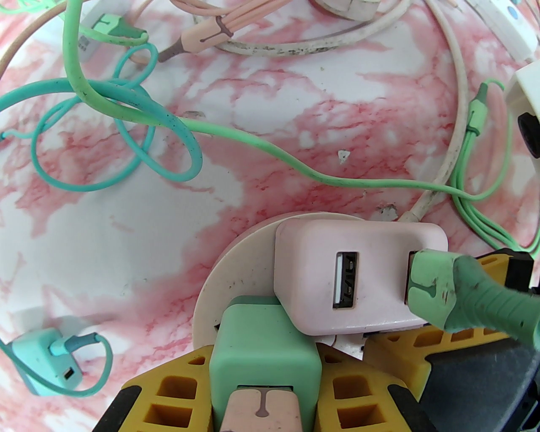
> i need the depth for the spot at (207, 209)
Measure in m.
0.130
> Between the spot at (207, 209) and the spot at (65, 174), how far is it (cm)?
8.7
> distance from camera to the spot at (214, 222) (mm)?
131
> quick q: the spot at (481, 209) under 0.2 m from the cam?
Yes.
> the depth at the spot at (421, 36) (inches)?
5.1
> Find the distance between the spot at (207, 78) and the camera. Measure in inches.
5.0
